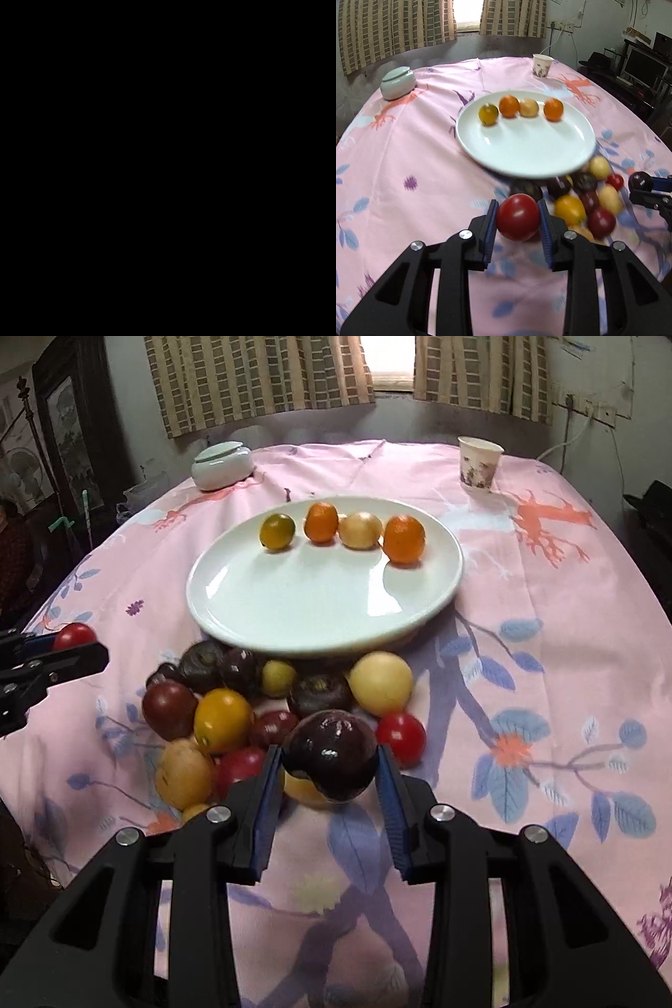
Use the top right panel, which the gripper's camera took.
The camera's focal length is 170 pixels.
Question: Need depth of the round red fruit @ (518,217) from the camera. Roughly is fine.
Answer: 9 centimeters

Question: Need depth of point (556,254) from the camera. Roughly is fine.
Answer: 6 centimeters

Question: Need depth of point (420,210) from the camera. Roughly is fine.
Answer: 20 centimeters

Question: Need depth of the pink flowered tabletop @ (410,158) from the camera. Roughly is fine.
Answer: 26 centimeters

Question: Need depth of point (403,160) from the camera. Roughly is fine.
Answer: 26 centimeters

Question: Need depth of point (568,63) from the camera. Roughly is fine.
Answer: 114 centimeters

